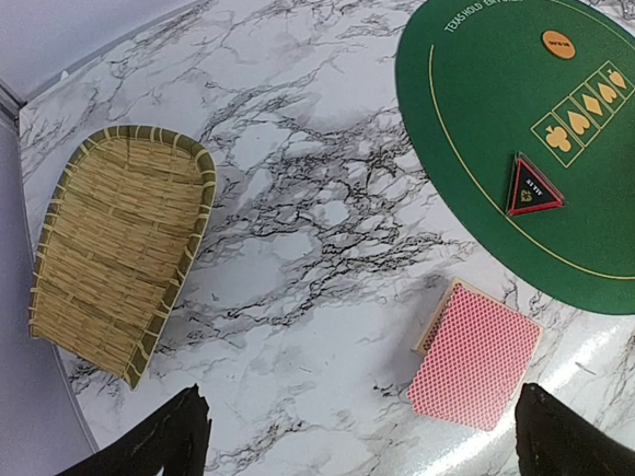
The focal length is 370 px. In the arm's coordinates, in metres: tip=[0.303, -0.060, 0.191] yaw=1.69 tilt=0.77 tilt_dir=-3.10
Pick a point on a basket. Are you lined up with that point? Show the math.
Basket: at (129, 207)
Where the gripper would land if lowered straight down: (343, 369)
Error right in the picture: about -0.195 m
Error up in the picture: about 0.130 m
Picture right, in the arm's axes = (cos(yaw), sin(yaw)) = (cos(1.69), sin(1.69)) = (-0.119, 0.993)
Picture up, in the arm's axes = (-sin(yaw), cos(yaw)) = (-0.993, -0.119)
Move = error right * picture right + error up * picture up = -0.195 * (-0.119, 0.993) + 0.130 * (-0.993, -0.119) = (-0.106, -0.209) m
New position = tip + move = (0.303, -0.060) + (-0.106, -0.209) = (0.197, -0.269) m
Distance to move = sqrt((-0.106)^2 + (-0.209)^2) = 0.234 m
Lined up (within 0.02 m)? 0.234 >= 0.02, so no
